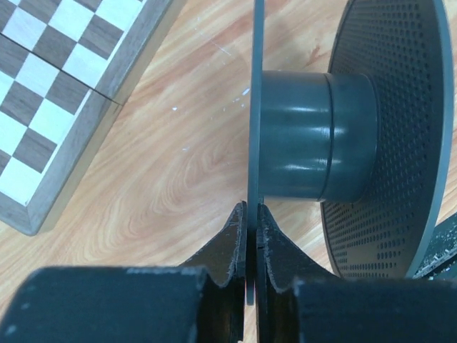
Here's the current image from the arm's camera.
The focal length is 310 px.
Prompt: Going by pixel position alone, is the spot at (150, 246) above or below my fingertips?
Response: The spot at (150, 246) appears below the fingertips in the image.

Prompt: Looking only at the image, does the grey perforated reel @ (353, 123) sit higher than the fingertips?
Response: Yes.

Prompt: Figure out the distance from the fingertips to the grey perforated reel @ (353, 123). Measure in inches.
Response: About 2.6 inches from the grey perforated reel @ (353, 123).

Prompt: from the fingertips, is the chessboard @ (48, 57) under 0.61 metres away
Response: yes

